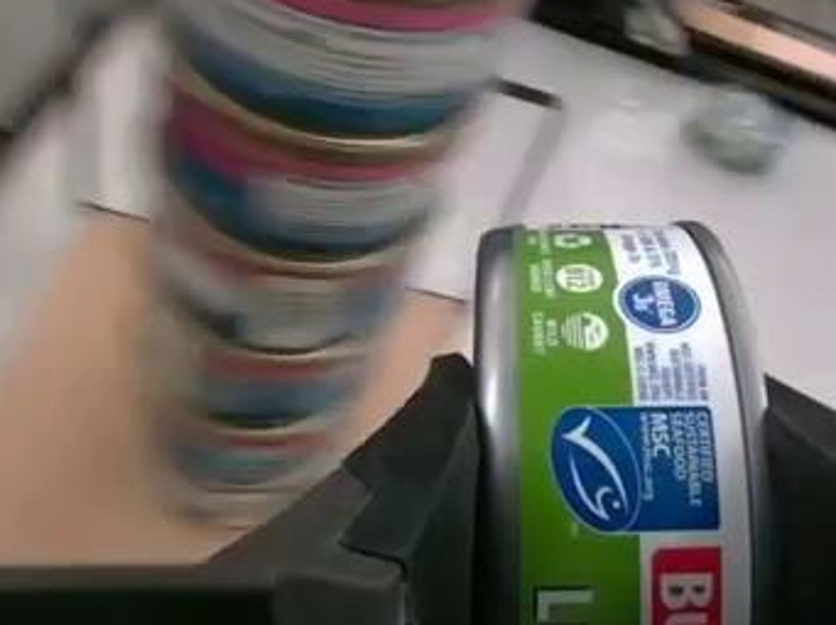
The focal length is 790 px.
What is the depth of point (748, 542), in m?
0.086
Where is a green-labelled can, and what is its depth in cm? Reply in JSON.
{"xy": [628, 562], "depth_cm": 8.6}
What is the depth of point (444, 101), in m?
0.178
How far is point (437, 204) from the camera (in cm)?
21.7
